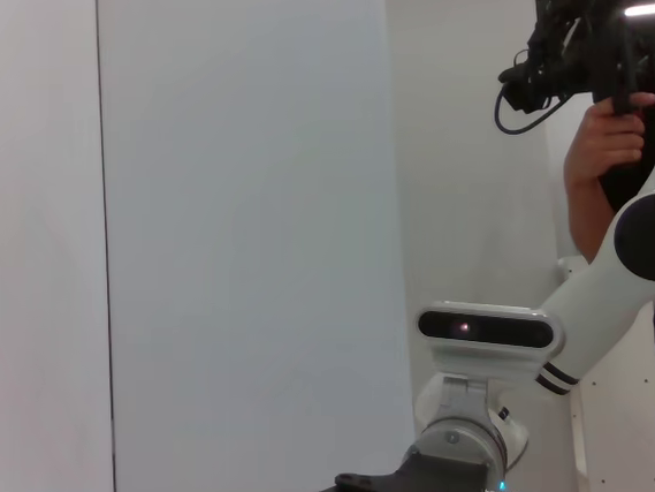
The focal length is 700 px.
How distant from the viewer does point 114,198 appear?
2.932ft

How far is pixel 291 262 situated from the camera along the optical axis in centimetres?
88.6

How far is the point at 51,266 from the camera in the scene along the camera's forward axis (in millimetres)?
768

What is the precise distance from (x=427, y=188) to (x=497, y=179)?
0.171 metres

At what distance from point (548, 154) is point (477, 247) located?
28.4cm

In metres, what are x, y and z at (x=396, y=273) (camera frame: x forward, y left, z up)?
(0.884, -0.087, -0.035)

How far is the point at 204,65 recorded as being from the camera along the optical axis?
901 millimetres

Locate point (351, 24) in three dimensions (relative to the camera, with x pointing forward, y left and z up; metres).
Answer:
(0.903, -0.031, 0.283)

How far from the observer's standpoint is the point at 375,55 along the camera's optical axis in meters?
0.901

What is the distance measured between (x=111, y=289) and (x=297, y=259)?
0.786ft

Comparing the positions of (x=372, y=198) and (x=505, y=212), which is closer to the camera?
(x=372, y=198)

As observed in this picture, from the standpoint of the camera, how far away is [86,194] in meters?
0.850

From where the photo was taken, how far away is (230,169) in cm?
89.4

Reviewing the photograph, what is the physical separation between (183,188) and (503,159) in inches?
40.35

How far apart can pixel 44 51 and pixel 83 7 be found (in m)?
0.124

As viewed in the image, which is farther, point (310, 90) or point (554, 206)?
point (554, 206)

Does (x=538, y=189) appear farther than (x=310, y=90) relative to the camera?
Yes

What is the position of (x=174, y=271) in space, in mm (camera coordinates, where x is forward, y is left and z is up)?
(890, 195, -32)

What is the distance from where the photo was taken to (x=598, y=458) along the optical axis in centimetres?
161.5

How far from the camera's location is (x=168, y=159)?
35.29 inches

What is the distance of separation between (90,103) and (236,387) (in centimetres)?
40.0
